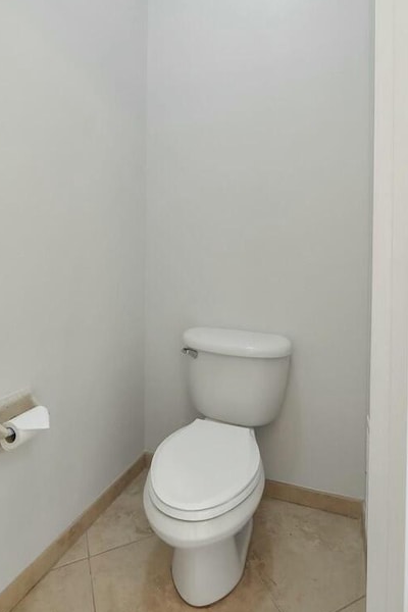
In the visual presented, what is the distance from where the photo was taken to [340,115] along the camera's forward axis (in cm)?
140

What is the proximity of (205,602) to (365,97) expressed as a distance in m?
1.71

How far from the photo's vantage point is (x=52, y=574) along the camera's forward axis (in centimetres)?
136

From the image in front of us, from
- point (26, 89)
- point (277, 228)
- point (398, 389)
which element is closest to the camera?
point (398, 389)

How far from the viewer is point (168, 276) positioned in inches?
69.2

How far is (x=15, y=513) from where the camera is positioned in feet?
4.04

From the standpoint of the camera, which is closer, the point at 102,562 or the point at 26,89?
the point at 26,89

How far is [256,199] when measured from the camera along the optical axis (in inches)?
61.5

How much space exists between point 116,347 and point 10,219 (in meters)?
0.71

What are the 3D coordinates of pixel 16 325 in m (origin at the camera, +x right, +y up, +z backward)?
(-0.54, -0.05, -1.16)

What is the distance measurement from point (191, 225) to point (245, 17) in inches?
34.6

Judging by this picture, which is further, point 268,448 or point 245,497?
point 268,448

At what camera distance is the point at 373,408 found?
677 mm

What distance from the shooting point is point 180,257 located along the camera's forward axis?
5.65ft

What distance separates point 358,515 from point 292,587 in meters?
0.44

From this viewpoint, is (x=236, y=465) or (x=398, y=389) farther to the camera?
(x=236, y=465)

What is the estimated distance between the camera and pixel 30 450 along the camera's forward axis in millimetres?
1263

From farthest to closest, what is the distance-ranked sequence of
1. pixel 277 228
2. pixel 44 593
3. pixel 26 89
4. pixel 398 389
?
pixel 277 228
pixel 44 593
pixel 26 89
pixel 398 389

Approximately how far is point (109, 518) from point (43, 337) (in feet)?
2.61

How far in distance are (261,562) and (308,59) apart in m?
1.80

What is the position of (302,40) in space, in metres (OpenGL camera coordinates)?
(0.38, 1.04, -1.40)

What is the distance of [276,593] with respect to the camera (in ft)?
4.23

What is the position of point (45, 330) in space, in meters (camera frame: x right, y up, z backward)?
(-0.50, -0.07, -1.27)
